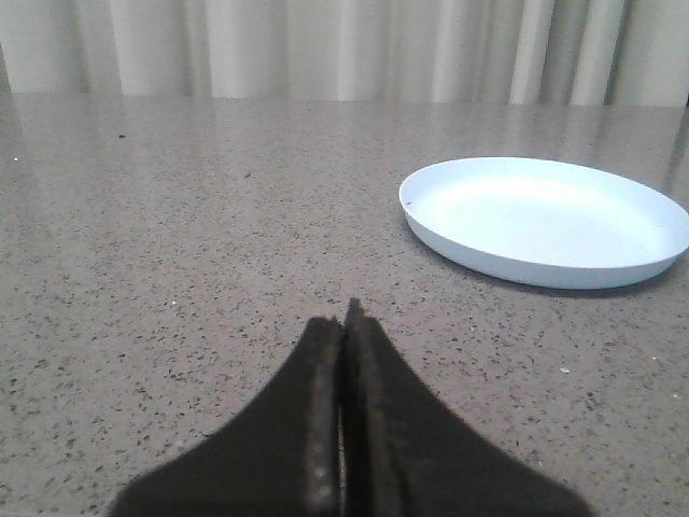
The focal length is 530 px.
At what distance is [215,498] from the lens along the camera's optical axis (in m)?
0.055

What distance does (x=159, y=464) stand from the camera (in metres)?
0.186

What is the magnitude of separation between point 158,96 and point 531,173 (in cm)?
53.1

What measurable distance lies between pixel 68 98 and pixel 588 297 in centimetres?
69.1

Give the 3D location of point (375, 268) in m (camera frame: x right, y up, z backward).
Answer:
(0.018, -0.020, -0.313)

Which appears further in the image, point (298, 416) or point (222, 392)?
point (222, 392)

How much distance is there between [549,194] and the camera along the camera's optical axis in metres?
0.421

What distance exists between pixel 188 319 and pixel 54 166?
0.941 feet

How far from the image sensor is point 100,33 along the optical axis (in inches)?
28.31

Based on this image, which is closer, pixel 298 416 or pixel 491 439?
pixel 298 416

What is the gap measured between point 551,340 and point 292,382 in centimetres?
19.9

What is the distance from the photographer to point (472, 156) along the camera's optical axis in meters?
0.514

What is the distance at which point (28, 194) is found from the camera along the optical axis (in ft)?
1.330

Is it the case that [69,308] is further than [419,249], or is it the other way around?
[419,249]

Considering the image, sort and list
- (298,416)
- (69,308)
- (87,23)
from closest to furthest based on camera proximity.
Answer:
(298,416) < (69,308) < (87,23)

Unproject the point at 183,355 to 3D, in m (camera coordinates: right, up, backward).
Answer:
(-0.073, -0.054, -0.238)

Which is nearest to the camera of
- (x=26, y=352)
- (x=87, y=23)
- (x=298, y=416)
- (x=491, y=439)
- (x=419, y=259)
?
(x=298, y=416)

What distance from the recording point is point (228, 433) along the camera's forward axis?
7.1 cm

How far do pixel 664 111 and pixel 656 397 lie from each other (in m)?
0.606

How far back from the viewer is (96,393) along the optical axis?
8.51 inches

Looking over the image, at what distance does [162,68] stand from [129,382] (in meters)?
0.611

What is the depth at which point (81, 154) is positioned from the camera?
1.631 ft

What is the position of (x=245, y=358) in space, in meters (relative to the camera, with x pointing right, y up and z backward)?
(-0.045, -0.055, -0.237)
